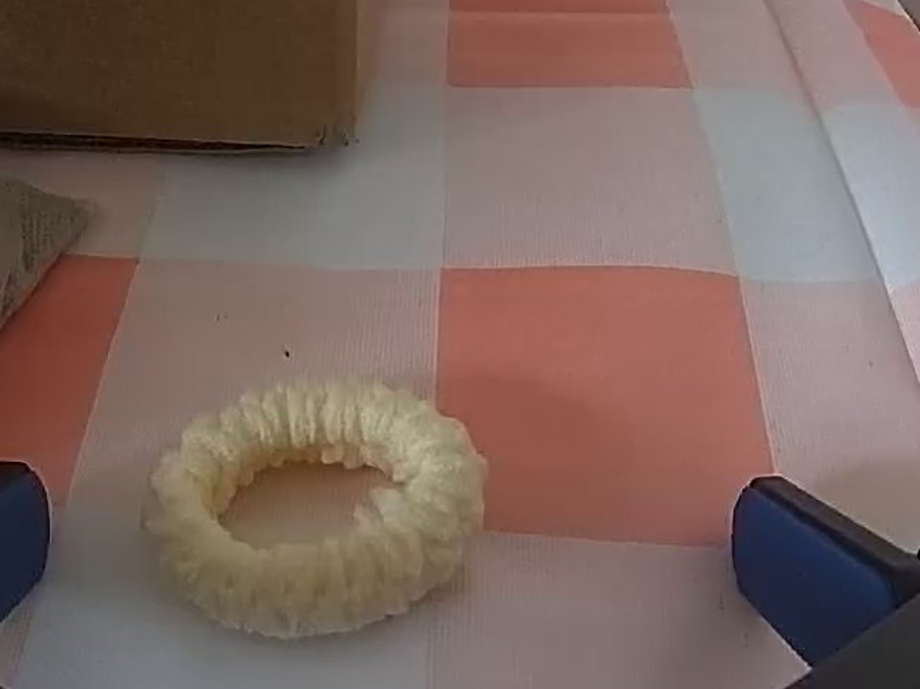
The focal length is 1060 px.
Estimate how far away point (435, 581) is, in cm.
13.7
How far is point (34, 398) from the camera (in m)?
0.166
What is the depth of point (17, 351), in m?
0.174
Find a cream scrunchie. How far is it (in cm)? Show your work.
Location: (401, 547)
Opposite edges: (148, 510), (482, 510)
Apparent span = 482 − 148 = 334 px
Actual span ≈ 4.5 cm
Depth = focal length × actual span / apparent span = 1060 × 4.5 / 334 = 14.3 cm
